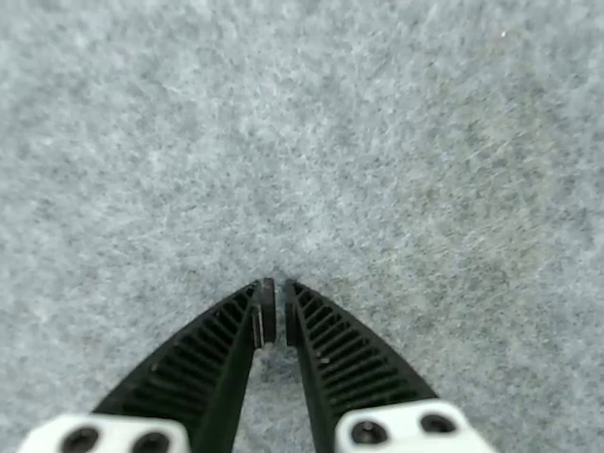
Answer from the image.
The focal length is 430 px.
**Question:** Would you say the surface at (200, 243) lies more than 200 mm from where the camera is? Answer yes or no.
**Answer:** no

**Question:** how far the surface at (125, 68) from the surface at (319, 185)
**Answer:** 57 mm

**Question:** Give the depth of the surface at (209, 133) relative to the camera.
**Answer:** 112 mm

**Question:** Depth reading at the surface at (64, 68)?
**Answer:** 105 mm

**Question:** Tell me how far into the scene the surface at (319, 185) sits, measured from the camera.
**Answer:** 119 mm

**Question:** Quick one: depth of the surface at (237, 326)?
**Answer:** 104 mm

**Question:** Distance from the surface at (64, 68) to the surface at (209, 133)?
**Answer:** 38 mm

